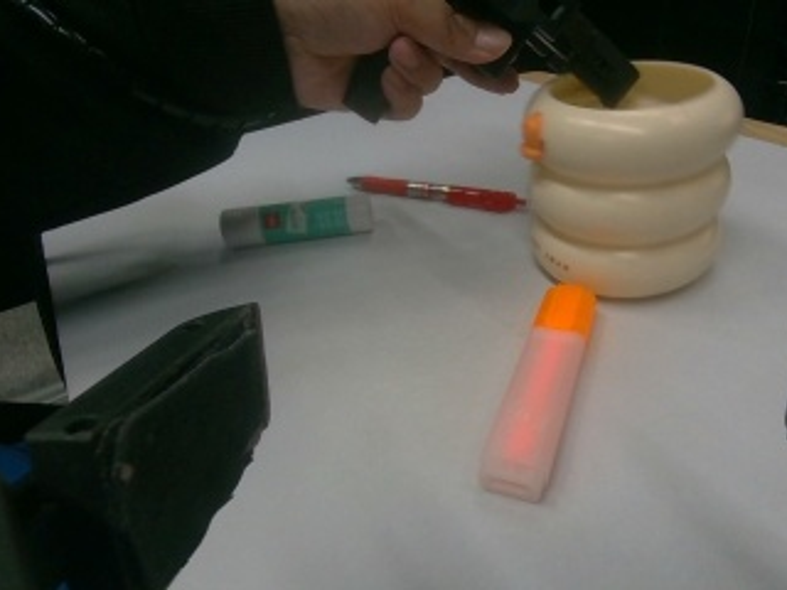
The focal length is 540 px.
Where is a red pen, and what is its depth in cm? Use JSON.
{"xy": [500, 202], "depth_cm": 36.9}
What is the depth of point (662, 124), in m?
0.225
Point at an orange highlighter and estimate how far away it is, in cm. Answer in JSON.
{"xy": [525, 438], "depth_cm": 19.7}
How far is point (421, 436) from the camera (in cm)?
22.0
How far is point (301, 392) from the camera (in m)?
0.246
